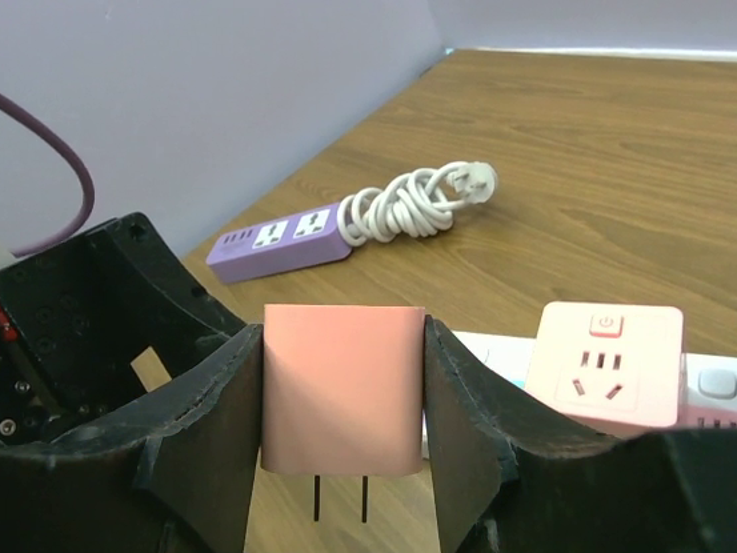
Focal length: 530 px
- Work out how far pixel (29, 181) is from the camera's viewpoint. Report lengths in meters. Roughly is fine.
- It's about 0.57 m away.
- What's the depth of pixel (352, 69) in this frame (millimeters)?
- Maybe 739 mm.
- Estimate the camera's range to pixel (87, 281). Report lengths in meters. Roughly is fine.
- It's roughly 0.19 m from the lens.
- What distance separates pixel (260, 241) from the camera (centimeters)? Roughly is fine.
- 52 cm from the camera.
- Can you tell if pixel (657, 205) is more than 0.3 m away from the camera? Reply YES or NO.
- YES.
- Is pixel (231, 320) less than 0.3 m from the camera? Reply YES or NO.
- YES.
